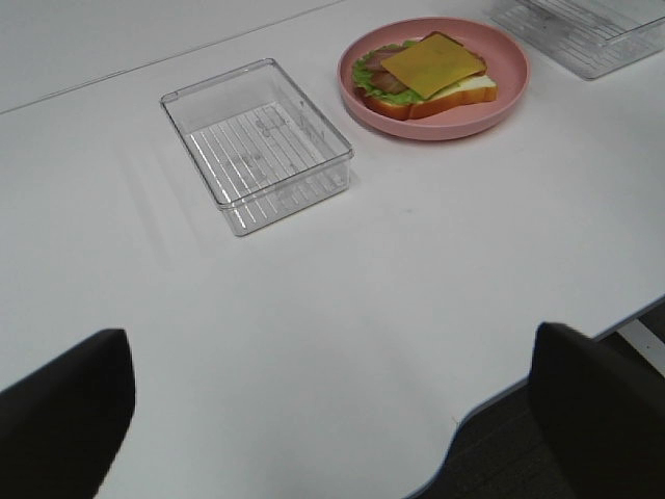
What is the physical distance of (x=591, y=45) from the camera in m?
0.555

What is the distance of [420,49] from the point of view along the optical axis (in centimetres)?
58.7

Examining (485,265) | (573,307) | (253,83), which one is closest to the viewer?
(573,307)

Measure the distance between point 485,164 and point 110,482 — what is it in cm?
41.2

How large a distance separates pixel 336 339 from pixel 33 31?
0.683 meters

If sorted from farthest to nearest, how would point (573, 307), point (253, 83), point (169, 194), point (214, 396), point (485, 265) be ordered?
point (253, 83), point (169, 194), point (485, 265), point (573, 307), point (214, 396)

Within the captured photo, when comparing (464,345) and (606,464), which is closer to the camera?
(606,464)

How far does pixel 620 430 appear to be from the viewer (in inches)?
3.49

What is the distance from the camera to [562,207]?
464 mm

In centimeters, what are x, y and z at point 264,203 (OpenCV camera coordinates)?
(-5.9, -2.1, 45.9)

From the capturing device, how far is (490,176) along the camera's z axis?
19.55 inches

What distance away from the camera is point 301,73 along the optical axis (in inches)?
25.08

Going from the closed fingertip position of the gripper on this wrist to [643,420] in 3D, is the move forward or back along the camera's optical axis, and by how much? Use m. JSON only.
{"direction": "back", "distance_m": 0.038}

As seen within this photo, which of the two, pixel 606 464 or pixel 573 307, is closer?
pixel 606 464

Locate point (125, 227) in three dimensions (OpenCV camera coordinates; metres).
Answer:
(-0.196, 0.000, 0.491)

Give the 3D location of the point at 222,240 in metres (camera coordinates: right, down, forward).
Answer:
(-0.099, 0.013, 0.470)

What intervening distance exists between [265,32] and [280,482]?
1.886ft

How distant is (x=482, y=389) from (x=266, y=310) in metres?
0.175

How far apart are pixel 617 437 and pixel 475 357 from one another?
29.9cm

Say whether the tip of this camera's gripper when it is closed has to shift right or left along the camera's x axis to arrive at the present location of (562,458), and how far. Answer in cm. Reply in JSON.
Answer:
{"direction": "right", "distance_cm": 4.8}

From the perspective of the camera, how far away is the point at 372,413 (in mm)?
356

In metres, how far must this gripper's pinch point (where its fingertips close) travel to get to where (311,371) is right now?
0.270

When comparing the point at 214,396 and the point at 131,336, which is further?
the point at 131,336

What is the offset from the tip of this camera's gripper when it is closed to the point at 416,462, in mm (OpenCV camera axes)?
(55, 120, 213)

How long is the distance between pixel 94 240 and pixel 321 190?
0.218 meters

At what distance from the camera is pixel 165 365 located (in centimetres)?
39.3

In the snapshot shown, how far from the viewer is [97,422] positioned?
103 millimetres
